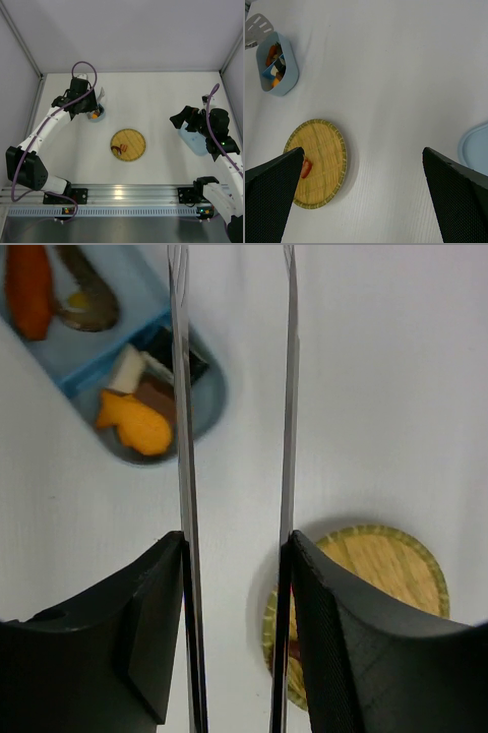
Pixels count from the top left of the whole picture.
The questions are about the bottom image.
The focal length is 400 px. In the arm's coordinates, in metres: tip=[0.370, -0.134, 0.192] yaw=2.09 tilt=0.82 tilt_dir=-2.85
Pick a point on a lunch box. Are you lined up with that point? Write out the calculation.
Lunch box: at (76, 344)
Spot straight below the gripper: (187, 497)
Gap right in the image ≈ -0.080 m
Gap up in the image ≈ 0.114 m
Image right, in the arm's axes = (cos(yaw), sin(yaw)) = (cos(2.09), sin(2.09)) = (-0.496, 0.868)
Image up, in the arm's axes = (-sin(yaw), cos(yaw)) = (-0.868, -0.496)
Move = gap right * image right + gap up * image up = -0.080 * (-0.496, 0.868) + 0.114 * (-0.868, -0.496) = (-0.059, -0.126) m
Goal = tip + move = (0.370, -0.134) + (-0.059, -0.126) = (0.311, -0.260) m
Length of the move = sqrt((-0.059)^2 + (-0.126)^2) = 0.139 m
Lined up (within 0.02 m)? 0.139 >= 0.02, so no
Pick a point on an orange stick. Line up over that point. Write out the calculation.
Orange stick: at (29, 291)
Spot straight below the gripper: (187, 497)
Gap right in the image ≈ -0.109 m
Gap up in the image ≈ 0.146 m
Image right, in the arm's axes = (cos(yaw), sin(yaw)) = (cos(2.09), sin(2.09)) = (-0.496, 0.868)
Image up, in the arm's axes = (-sin(yaw), cos(yaw)) = (-0.868, -0.496)
Move = gap right * image right + gap up * image up = -0.109 * (-0.496, 0.868) + 0.146 * (-0.868, -0.496) = (-0.073, -0.167) m
Goal = tip + move = (0.370, -0.134) + (-0.073, -0.167) = (0.297, -0.301) m
Length of the move = sqrt((-0.073)^2 + (-0.167)^2) = 0.182 m
Lined up before the move (within 0.02 m)? 0.182 >= 0.02, so no
